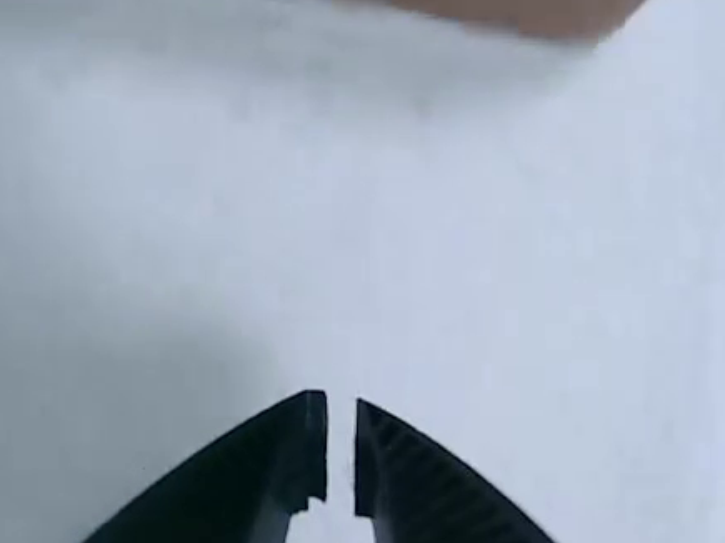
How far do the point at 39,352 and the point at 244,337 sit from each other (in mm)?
45

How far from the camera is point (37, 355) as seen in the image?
169 millimetres

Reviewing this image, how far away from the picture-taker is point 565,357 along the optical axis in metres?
0.178

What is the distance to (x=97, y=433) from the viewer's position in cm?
16.5

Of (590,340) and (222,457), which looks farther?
(590,340)

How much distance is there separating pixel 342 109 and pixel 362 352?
2.51 inches

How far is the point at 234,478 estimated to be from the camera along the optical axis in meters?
0.112

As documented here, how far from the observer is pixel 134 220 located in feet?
0.593

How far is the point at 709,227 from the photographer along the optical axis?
0.191 meters

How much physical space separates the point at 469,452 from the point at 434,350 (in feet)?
0.081

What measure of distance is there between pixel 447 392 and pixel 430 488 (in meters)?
0.063

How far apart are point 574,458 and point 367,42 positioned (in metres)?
0.118

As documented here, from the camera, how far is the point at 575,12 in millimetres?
199

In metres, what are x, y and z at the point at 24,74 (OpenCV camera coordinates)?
(-0.084, -0.049, 0.191)

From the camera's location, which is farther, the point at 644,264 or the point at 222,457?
the point at 644,264

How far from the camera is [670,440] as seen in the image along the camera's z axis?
173 millimetres

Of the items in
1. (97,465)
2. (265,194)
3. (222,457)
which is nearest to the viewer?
(222,457)

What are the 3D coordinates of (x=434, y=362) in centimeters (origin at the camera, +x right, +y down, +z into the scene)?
(1.7, 2.1, 17.5)

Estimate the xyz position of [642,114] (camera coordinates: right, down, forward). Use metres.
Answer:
(0.074, -0.042, 0.201)

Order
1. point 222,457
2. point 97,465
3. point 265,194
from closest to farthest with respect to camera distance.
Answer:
point 222,457
point 97,465
point 265,194

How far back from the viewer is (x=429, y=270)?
7.18 inches

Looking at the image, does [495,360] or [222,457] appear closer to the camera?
[222,457]

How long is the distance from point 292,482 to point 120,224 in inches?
3.46
